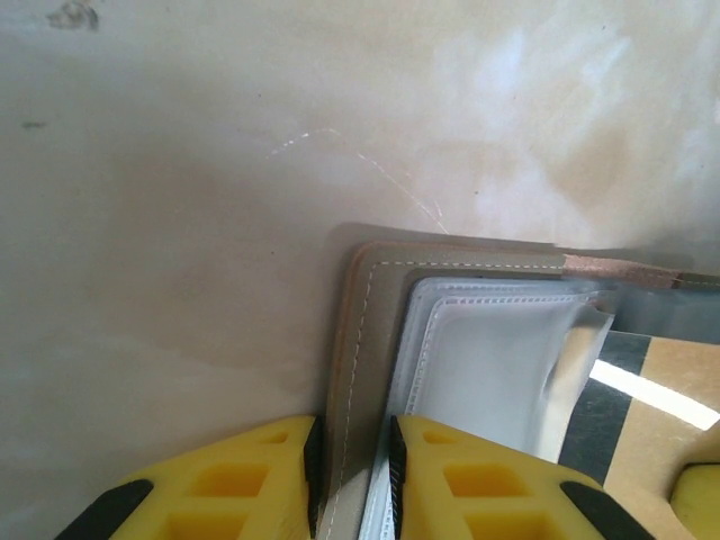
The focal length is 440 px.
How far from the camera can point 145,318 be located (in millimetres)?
69

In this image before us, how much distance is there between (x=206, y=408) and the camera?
7.9 cm

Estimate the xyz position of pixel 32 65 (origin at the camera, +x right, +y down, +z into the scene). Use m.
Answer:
(-0.039, -0.025, 0.053)

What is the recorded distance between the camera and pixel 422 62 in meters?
0.076

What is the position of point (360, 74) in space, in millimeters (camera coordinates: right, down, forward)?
(1, -32, 72)

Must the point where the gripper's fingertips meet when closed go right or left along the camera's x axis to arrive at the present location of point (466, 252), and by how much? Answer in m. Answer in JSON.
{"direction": "right", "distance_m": 0.022}

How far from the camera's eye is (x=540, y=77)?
0.088m

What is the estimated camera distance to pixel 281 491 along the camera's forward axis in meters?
0.061

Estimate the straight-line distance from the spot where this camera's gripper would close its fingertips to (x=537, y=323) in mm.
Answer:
51

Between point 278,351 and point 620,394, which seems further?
point 620,394

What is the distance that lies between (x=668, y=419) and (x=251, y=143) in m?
0.175

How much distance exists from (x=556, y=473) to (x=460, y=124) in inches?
2.42

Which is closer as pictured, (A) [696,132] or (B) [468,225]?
(B) [468,225]

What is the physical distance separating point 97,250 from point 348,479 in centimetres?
6.6

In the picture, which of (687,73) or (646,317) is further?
(646,317)

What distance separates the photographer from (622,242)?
0.392ft

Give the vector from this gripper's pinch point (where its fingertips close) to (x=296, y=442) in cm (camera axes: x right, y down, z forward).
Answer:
(-1.0, -0.5, -1.8)

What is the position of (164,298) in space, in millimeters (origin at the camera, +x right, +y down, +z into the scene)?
(-30, 4, 69)

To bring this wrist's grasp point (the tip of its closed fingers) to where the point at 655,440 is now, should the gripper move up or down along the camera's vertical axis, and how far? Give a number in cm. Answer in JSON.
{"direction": "down", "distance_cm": 2.6}

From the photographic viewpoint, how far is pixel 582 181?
10.4cm

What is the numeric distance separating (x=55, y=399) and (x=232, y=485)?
30 millimetres

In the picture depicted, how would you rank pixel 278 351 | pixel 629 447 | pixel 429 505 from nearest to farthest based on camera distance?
pixel 429 505
pixel 278 351
pixel 629 447

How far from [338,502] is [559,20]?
0.354 ft

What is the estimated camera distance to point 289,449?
73mm

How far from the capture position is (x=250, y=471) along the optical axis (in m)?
0.070

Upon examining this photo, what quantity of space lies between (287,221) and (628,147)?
0.088 meters

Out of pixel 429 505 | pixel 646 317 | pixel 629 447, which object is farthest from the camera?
pixel 629 447
